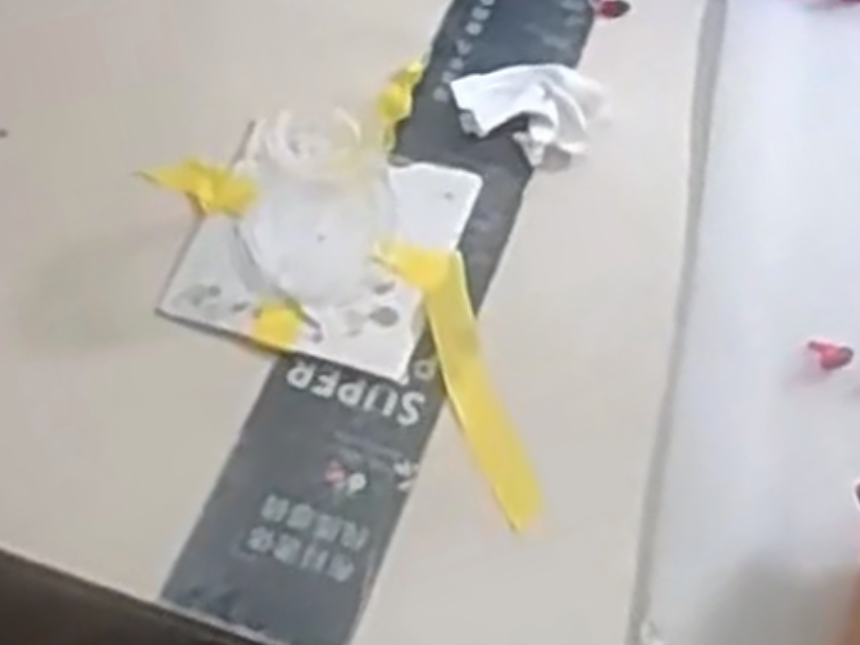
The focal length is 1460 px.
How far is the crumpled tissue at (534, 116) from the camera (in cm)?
56.4
